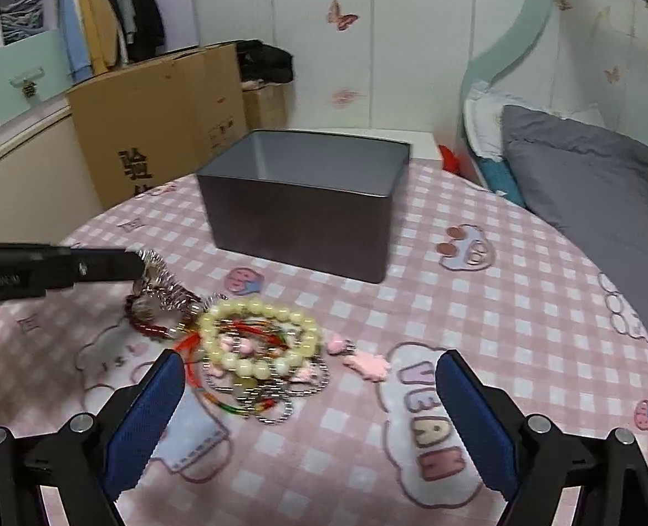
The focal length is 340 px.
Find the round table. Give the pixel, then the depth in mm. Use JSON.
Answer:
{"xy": [504, 333], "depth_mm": 191}

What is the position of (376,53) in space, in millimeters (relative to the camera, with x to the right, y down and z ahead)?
(212, -816, 1154)

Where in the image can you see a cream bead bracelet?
(260, 338)

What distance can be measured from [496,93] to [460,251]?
4.074 ft

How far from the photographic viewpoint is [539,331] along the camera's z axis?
0.19m

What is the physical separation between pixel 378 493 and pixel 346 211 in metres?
0.15

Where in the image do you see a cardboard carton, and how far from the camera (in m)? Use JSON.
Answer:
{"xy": [155, 122], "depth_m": 0.733}

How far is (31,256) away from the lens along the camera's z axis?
105 millimetres

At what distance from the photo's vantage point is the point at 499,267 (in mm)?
237

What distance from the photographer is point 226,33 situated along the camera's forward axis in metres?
1.15

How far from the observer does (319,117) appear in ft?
4.49

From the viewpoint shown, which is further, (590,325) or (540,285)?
(540,285)

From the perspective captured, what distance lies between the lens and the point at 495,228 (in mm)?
275

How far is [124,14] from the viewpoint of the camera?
842 mm

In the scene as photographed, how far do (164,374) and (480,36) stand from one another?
1.45 metres

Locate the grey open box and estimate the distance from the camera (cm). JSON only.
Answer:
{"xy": [305, 211], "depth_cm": 21.2}

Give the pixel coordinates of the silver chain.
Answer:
(161, 285)

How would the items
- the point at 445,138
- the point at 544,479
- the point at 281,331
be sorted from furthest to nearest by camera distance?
the point at 445,138
the point at 281,331
the point at 544,479

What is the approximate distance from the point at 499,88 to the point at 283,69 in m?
0.86

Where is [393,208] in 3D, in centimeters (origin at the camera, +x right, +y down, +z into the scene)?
(4.1, -3.2, 20.1)

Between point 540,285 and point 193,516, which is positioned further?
point 540,285

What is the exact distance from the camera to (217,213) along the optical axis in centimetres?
24.2
